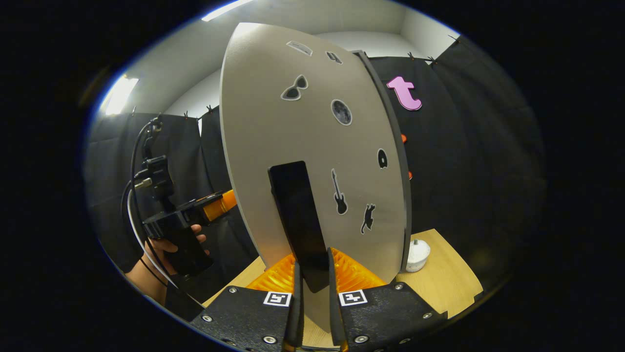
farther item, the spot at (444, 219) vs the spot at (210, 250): the spot at (210, 250)
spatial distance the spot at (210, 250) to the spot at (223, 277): 294 millimetres
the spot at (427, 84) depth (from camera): 525 millimetres
